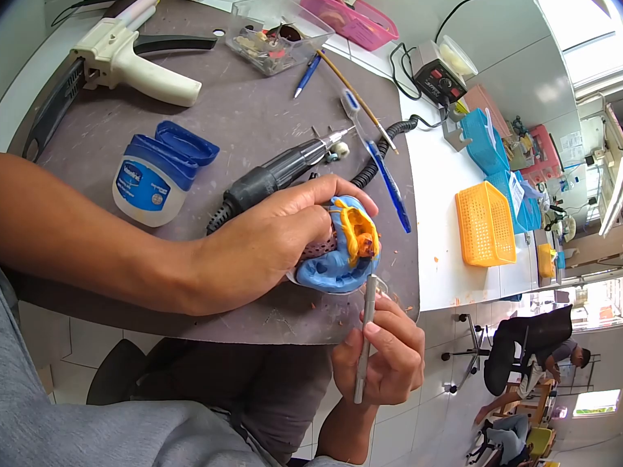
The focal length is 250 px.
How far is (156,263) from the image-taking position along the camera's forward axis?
10.9cm

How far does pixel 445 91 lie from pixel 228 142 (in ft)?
1.493

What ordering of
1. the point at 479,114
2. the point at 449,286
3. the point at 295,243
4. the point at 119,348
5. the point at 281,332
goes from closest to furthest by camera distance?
the point at 295,243
the point at 281,332
the point at 449,286
the point at 119,348
the point at 479,114

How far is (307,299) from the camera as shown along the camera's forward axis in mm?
210

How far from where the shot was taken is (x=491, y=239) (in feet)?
1.007

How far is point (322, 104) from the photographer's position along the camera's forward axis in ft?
0.888

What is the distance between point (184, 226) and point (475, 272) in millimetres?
442

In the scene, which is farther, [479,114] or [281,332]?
[479,114]

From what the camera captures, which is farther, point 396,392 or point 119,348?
point 119,348

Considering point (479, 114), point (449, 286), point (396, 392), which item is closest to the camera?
point (396, 392)

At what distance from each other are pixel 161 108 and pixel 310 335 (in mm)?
248

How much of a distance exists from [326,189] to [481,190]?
12.07 inches

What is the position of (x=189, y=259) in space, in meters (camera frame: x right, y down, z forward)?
(-0.062, 0.013, 0.117)

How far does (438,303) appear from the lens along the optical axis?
298 mm

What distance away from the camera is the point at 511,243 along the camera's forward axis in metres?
0.364

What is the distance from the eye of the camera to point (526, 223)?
454 mm

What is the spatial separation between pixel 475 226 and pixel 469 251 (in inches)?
1.57

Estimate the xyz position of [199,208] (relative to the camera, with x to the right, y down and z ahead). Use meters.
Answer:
(-0.088, -0.021, 0.183)

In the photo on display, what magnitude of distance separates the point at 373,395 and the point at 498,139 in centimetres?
67.1

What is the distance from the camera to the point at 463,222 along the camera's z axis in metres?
0.354

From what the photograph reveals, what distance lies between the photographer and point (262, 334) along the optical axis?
0.606 ft

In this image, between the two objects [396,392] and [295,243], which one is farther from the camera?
[396,392]

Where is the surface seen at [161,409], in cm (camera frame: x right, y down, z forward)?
(-16.4, 18.9, 18.5)
